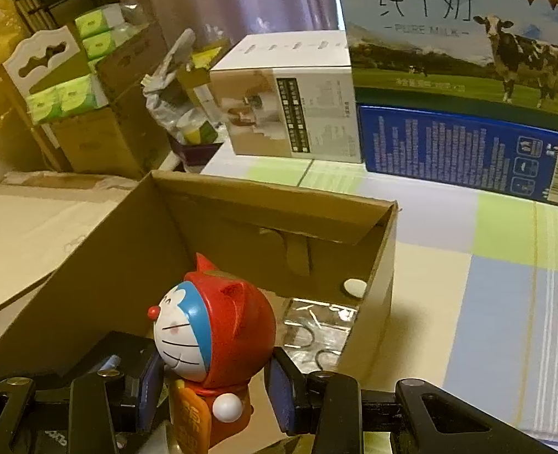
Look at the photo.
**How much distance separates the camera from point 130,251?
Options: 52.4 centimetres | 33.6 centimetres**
33.6 centimetres

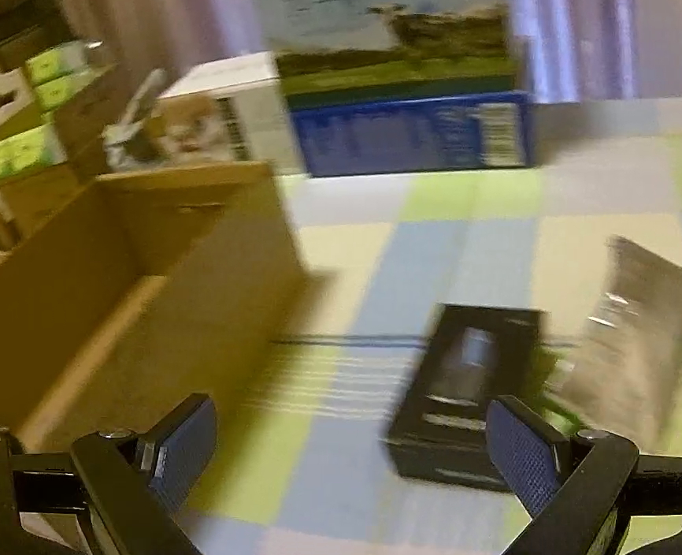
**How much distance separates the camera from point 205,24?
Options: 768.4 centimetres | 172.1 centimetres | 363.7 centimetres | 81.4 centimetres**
172.1 centimetres

